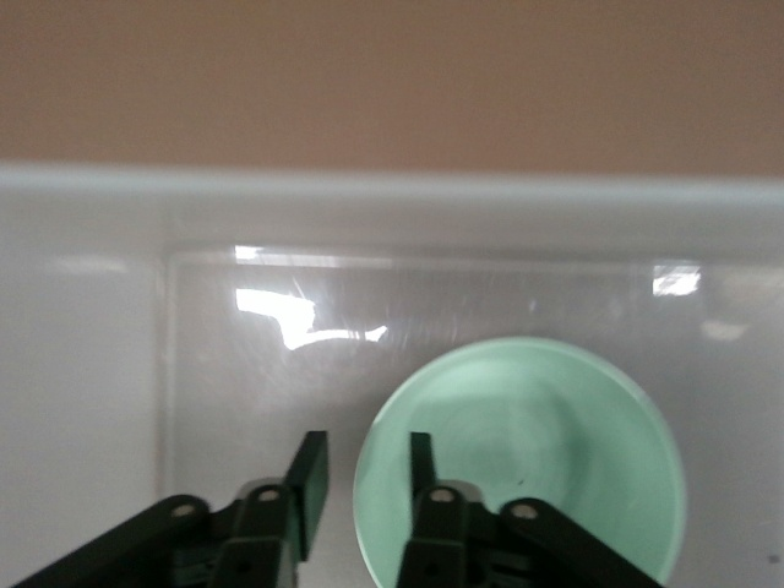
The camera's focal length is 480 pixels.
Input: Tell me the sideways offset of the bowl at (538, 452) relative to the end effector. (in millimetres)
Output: 77 mm right
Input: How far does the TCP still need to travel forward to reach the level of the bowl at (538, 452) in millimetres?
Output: 58 mm
